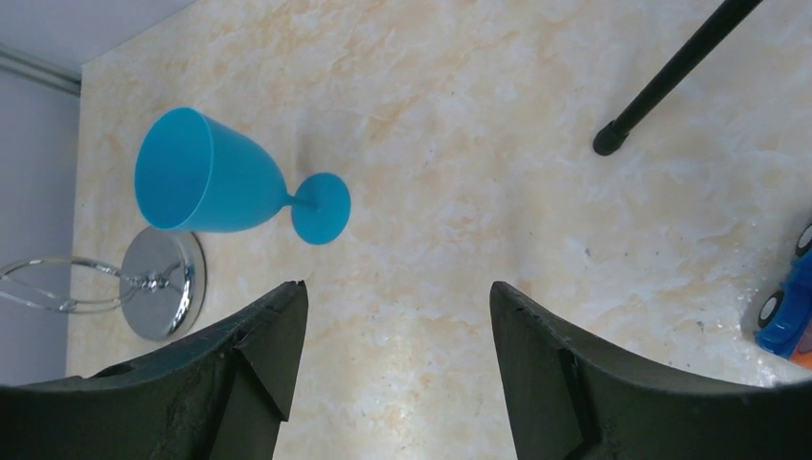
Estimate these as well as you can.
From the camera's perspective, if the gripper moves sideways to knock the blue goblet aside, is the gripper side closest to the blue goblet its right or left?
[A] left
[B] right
[A] left
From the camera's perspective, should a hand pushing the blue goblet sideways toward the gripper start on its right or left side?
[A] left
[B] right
[A] left
